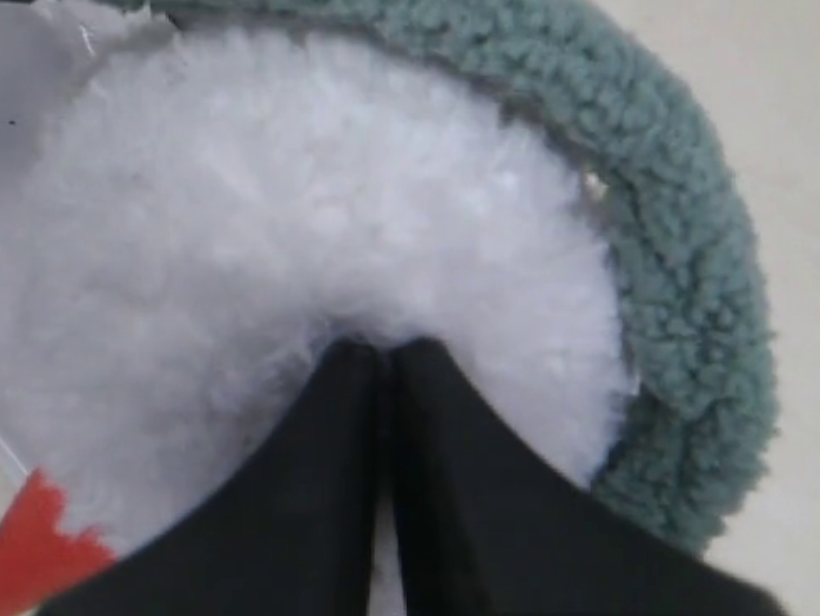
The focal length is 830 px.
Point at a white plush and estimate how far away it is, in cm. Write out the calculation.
Position in the image: (253, 194)
Opposite edges: (19, 307), (593, 221)
Size in pixels = √((593 - 19)² + (307 - 221)²) = 580 px
Real size ≈ 8.6 cm
Depth = focal length · real size / size in pixels = 830 · 8.6 / 580 = 12.3 cm
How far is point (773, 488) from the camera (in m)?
0.258
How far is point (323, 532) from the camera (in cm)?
6.8
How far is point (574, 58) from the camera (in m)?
0.107
